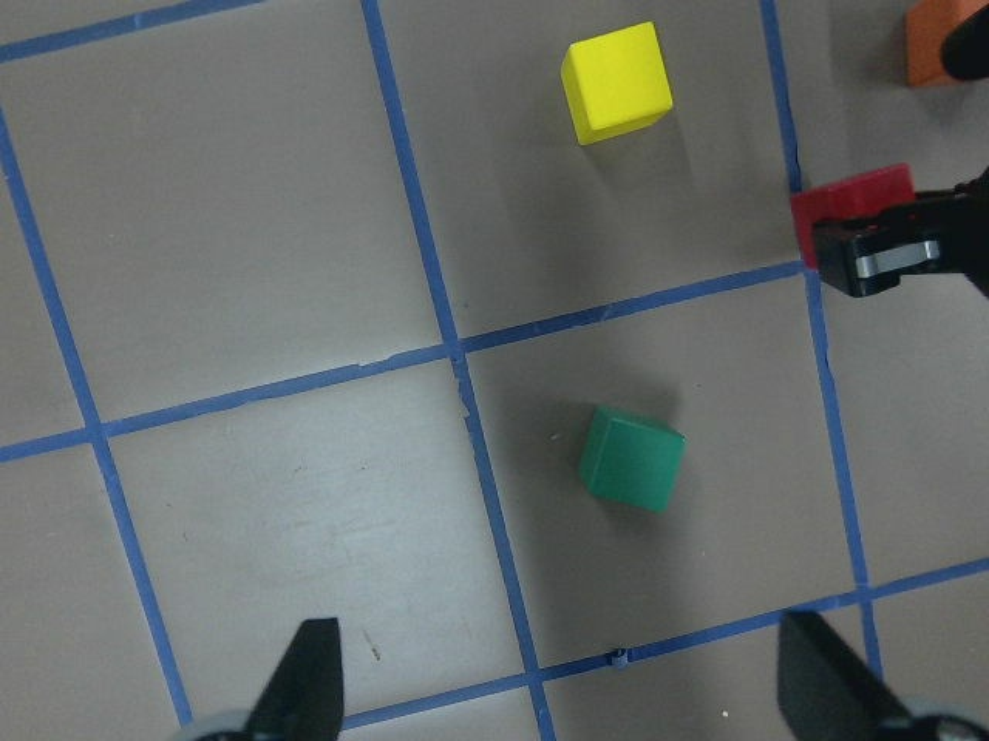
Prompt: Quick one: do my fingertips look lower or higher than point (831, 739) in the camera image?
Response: Higher

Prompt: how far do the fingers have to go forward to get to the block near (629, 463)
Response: Roughly 275 millimetres

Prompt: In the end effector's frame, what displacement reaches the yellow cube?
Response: 52 millimetres to the right / 192 millimetres up / 270 millimetres forward

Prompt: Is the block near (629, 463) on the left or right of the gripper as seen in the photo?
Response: Right

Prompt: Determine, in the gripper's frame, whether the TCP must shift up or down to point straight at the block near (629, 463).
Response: Down

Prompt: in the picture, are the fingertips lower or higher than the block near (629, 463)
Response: Lower

